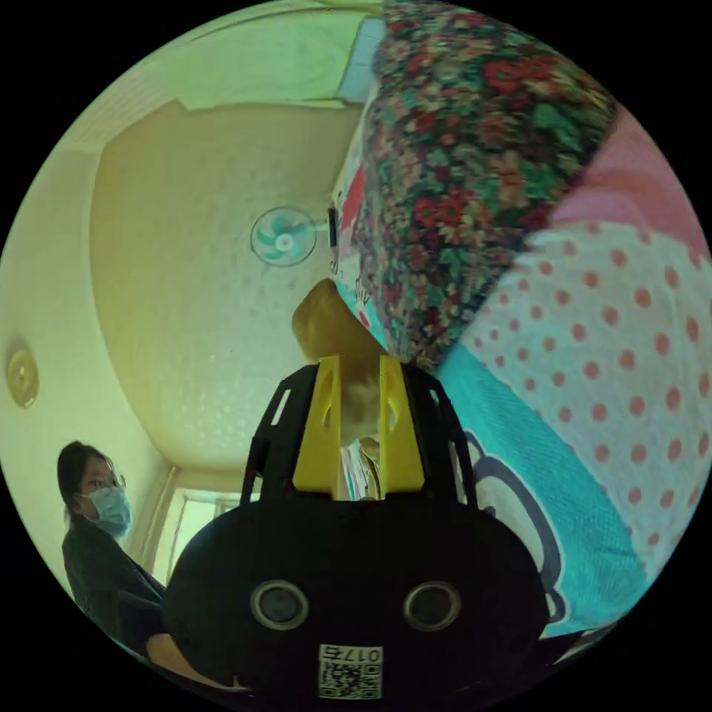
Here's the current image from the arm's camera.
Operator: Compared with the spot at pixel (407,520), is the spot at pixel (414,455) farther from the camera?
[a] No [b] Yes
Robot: [b]
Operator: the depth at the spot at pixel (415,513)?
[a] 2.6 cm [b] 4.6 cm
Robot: [b]
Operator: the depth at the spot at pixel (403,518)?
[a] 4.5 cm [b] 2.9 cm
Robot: [a]
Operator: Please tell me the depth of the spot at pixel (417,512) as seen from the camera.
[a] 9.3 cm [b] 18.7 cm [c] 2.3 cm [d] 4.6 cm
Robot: [d]
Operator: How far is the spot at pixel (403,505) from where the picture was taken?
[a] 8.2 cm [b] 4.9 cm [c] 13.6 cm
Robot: [b]
